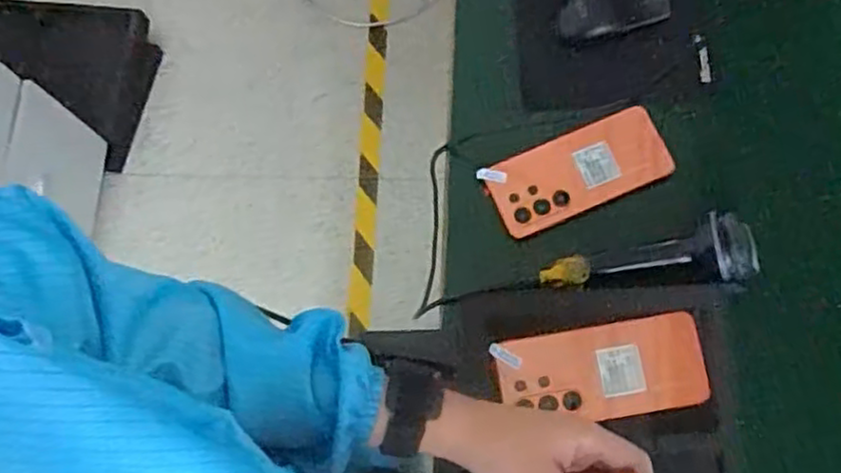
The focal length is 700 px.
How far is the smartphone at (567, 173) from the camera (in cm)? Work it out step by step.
Edges: (496, 210), (663, 137)
Real size across the view ~ 17.2 cm
Apparent size = sqrt((663 - 496)**2 + (210 - 137)**2) = 182 px
Depth = focal length * real size / apparent size = 700 * 17.2 / 182 = 66.2 cm
